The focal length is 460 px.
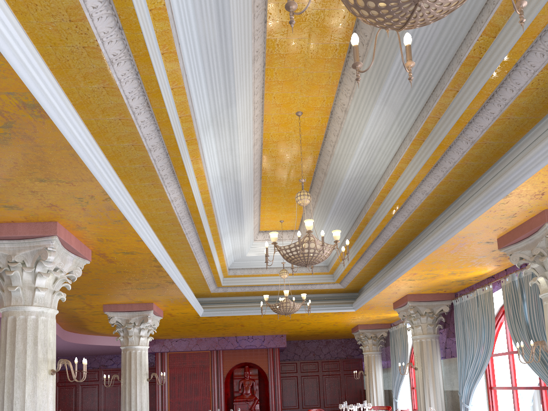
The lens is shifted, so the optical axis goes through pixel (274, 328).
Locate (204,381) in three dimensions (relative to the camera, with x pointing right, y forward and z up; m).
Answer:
(-2.50, 16.56, -1.90)

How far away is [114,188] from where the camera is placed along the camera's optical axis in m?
4.36

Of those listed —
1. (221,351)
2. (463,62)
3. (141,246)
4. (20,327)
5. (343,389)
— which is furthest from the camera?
(343,389)

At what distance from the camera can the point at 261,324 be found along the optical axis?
44.9 feet

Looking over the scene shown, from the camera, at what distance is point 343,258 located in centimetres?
596

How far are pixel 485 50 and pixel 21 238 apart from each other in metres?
4.87

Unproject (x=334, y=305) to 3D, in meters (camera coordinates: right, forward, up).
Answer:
(1.57, 11.84, 0.59)

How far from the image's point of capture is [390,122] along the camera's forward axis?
546 cm

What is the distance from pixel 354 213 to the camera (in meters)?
8.02

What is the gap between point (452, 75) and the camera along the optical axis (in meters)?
4.19

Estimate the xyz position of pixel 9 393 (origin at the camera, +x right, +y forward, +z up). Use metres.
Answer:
(-2.86, 4.97, -0.70)

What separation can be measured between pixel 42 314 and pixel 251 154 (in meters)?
3.56

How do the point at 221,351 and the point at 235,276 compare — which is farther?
the point at 221,351

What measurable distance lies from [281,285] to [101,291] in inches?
180

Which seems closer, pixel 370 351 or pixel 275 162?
pixel 275 162

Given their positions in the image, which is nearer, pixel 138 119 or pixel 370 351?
pixel 138 119

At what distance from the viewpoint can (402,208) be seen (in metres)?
6.69

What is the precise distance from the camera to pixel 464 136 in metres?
4.76

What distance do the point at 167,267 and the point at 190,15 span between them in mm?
3849

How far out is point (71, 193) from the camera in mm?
4292

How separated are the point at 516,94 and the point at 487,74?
0.34 m

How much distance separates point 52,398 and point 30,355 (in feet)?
1.81

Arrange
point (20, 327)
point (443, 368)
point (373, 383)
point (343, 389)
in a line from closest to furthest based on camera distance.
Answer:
point (20, 327) < point (443, 368) < point (373, 383) < point (343, 389)
